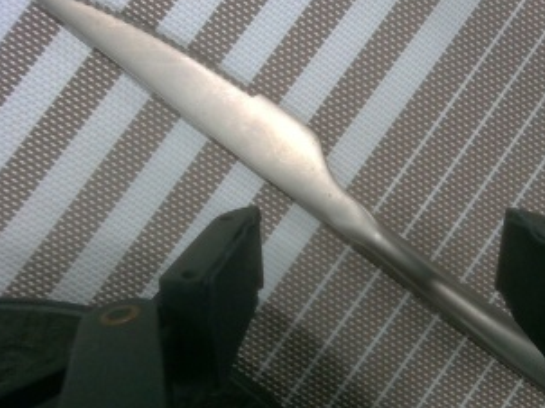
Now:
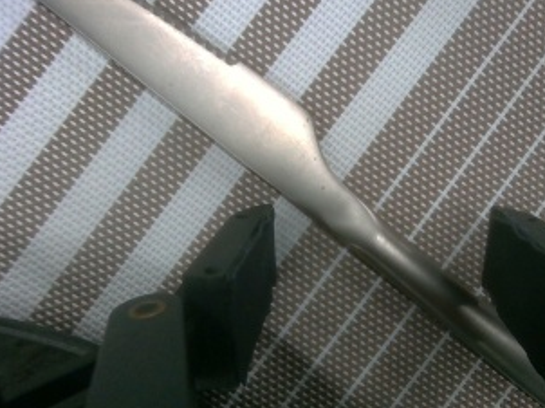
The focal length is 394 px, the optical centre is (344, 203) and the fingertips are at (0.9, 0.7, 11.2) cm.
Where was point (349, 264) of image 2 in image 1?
[352, 259]
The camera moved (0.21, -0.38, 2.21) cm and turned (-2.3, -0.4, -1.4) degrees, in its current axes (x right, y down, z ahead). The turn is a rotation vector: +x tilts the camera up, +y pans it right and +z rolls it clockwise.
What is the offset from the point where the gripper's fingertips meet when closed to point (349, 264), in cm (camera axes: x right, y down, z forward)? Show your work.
Same point in image 1: (352, 259)
Lens distortion: small
Without the rotation = (352, 259) rotated by (2.3, 0.4, 1.4) degrees = (354, 243)
Disparity in y = 243 - 264 = -21 px
Pixels from centre = 243 - 203 = 40 px
Depth = (focal length * move down - pixels from centre * move ahead) / disparity = (394 * (-0.38) - 40 * 2.21) / (-21) = (-149.72 - 88.4) / (-21) = -238.12 / (-21) = 11.3 cm
Right of the camera = (x - centre x) * depth / focal length = (349 - 344) * 11.3 / 394 = 0.1 cm
Down from the camera = (y - centre y) * depth / focal length = (264 - 203) * 11.3 / 394 = 1.7 cm
Offset = (right, down, depth) - fingertips = (0.1, 1.7, 11.3) - (0.9, 0.7, 11.2) = (-0.8, 1.0, 0.1) cm
Would closing now pinch that exact spot? maybe
